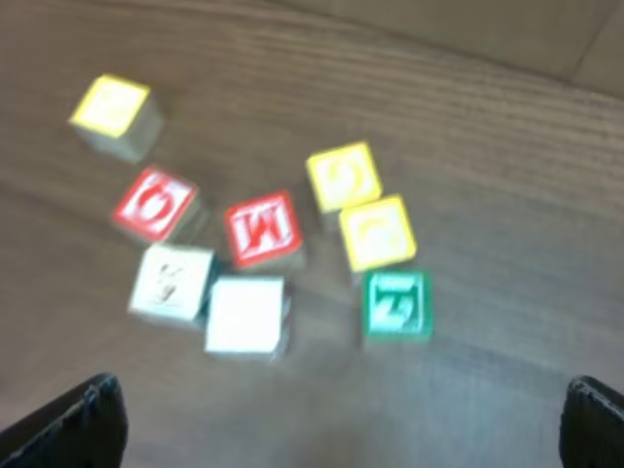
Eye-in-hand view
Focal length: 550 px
### So how far away from us is pixel (157,12) in this picture, in cm? Leave out the unit.
34.3

### So how far away from us is pixel (463,2) in this picture, in cm? Leave out the unit.
28.1

### Give the depth of pixel (44,255) relative to the camera. [cm] Leave out the unit.
29.3

### what is distance of pixel (58,162) to the camera
[cm] Leave out the unit.
31.1

### What's the depth to pixel (12,98), in cm? Leave out the unit.
32.9

### From the camera's point of view, is pixel (241,376) more than 50 cm away? Yes or no?
no

